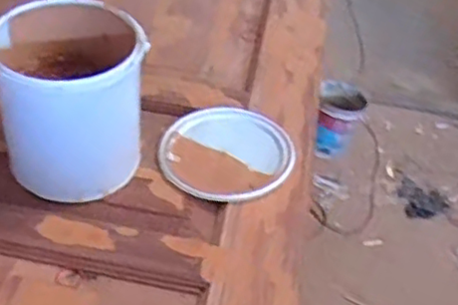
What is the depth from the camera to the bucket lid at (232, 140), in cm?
87.8
